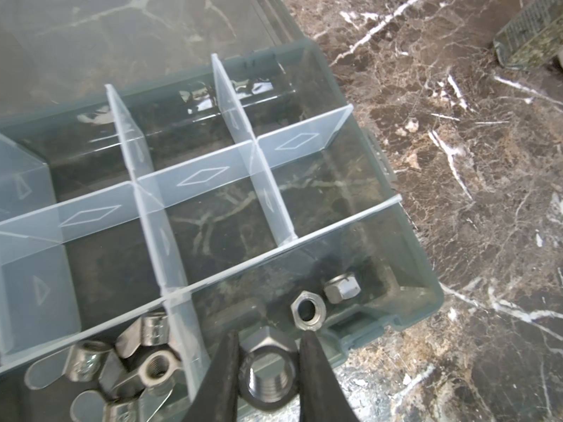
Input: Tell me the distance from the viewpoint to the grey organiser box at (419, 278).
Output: 16.0 centimetres
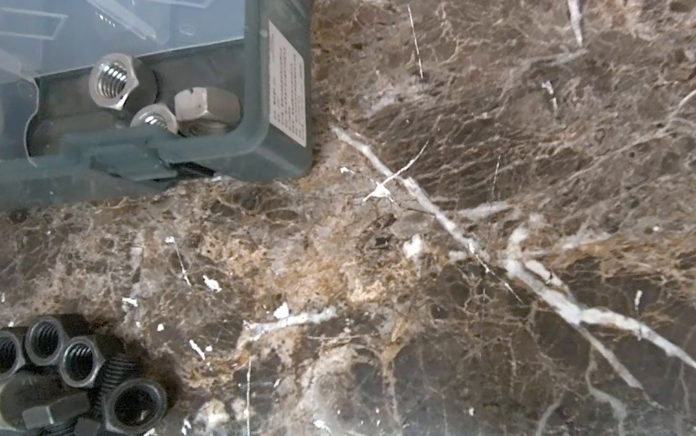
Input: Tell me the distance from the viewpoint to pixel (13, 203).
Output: 24.1 centimetres
